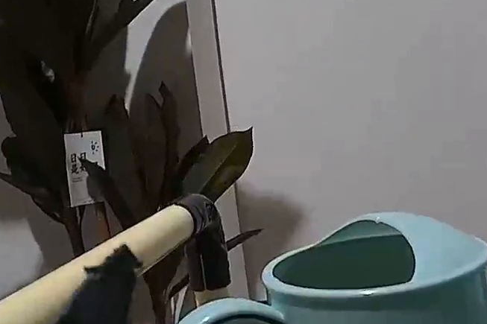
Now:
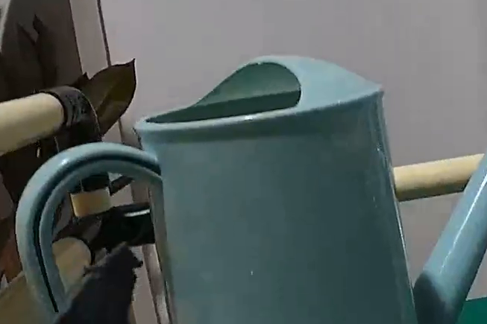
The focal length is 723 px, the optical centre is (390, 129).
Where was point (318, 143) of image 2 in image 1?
[429, 313]
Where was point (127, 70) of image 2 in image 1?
[244, 137]
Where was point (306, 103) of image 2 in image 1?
[419, 277]
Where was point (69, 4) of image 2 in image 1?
[194, 71]
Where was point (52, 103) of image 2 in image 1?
[183, 215]
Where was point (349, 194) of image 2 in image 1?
out of view
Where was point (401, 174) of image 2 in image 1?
out of view
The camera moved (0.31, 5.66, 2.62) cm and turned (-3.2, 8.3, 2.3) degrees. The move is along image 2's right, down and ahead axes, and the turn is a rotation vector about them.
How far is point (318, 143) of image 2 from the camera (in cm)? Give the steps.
Match in image 1: (429, 313)
Lens distortion: small
Without the rotation = (429, 313) rotated by (3.2, -8.3, -2.3) degrees = (331, 271)
Parallax in y = 271 - 143 = 128 px
Pixels from centre = 271 - 129 = 142 px
Depth = (focal length * move down - pixels from centre * move ahead) / parallax = (723 * 5.66 - 142 * 2.62) / 128 = (4092.18 - 372.04) / 128 = 3720.14 / 128 = 29.1 cm
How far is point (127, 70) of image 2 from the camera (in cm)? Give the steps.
Match in image 1: (244, 137)
Lens distortion: small
Without the rotation = (244, 137) rotated by (3.2, -8.3, -2.3) degrees = (130, 104)
Parallax in y = 104 - 70 = 34 px
Pixels from centre = 104 - 129 = -25 px
Depth = (focal length * move down - pixels from centre * move ahead) / parallax = (723 * 5.66 - (-25) * 2.62) / 34 = (4092.18 - (-65.5)) / 34 = 4157.68 / 34 = 122.3 cm
